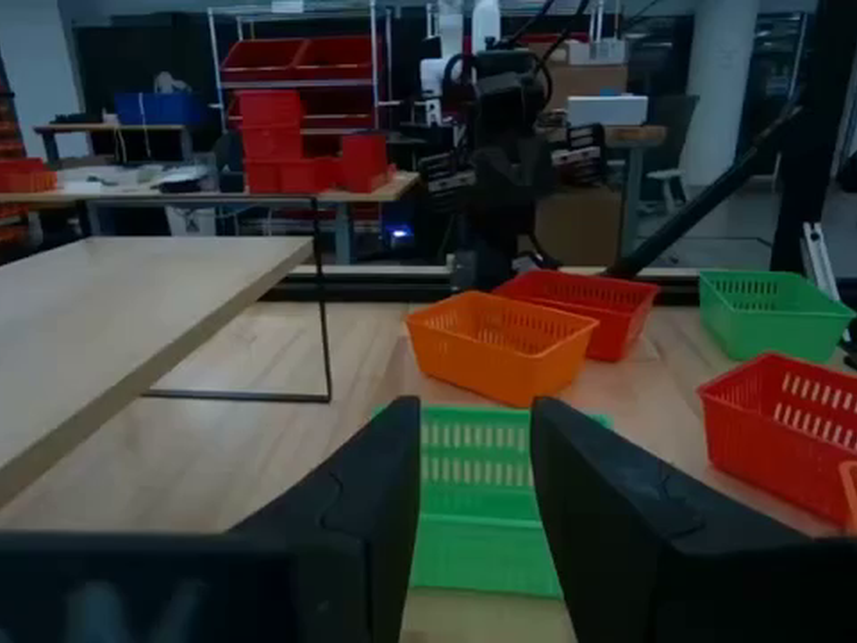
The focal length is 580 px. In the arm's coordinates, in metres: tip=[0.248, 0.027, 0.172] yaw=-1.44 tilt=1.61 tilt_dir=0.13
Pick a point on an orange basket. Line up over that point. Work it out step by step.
Orange basket: at (497, 359)
Where the gripper would land: below the image
Offset right in the image ≈ 0.045 m
Offset up in the image ≈ 0.373 m
Image right, in the arm's axes = (cos(yaw), sin(yaw)) = (cos(-1.44), sin(-1.44)) = (0.130, -0.991)
Image up, in the arm's axes = (-sin(yaw), cos(yaw)) = (0.991, 0.130)
Move = offset right × image right + offset up × image up = 0.045 × (0.130, -0.991) + 0.373 × (0.991, 0.130) = (0.375, 0.004) m
New position = tip + move = (0.248, 0.027) + (0.375, 0.004) = (0.623, 0.031) m
Length of the move = √(0.375² + 0.004²) = 0.375 m
Already lined up (within 0.02 m)? 0.375 ≥ 0.02, so no
